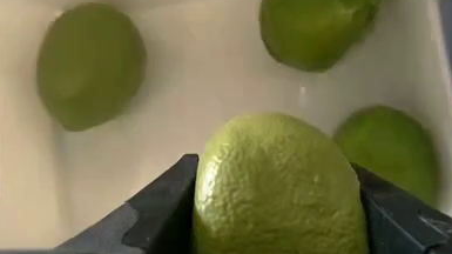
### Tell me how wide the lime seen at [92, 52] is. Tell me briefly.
The width across the lime seen at [92, 52] works out to 6.1 cm.

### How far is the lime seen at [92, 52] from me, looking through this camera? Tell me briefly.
Measured from the camera, the lime seen at [92, 52] is 18.5 cm away.

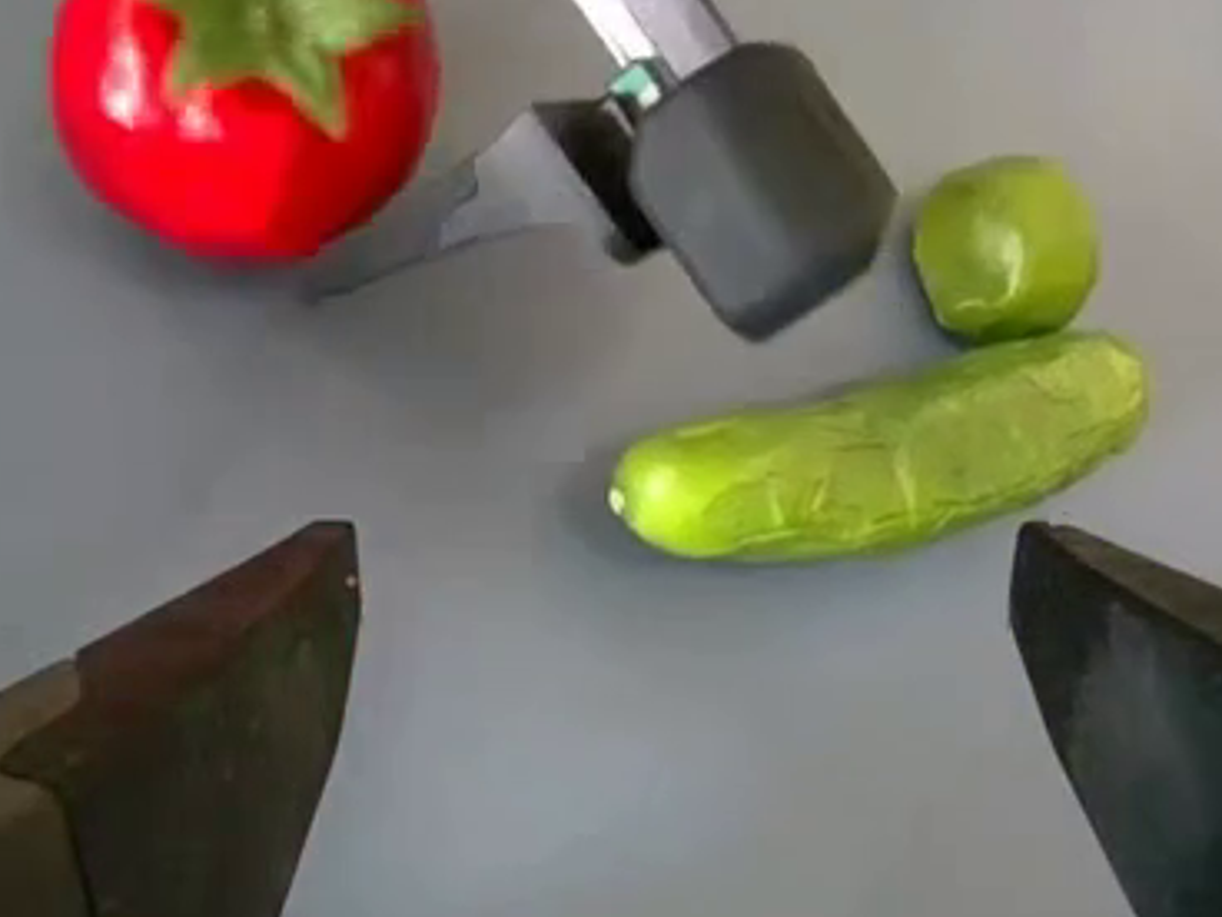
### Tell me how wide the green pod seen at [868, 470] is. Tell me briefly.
The width across the green pod seen at [868, 470] works out to 3.7 cm.

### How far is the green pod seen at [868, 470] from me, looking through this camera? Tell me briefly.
Measured from the camera, the green pod seen at [868, 470] is 22.9 cm away.

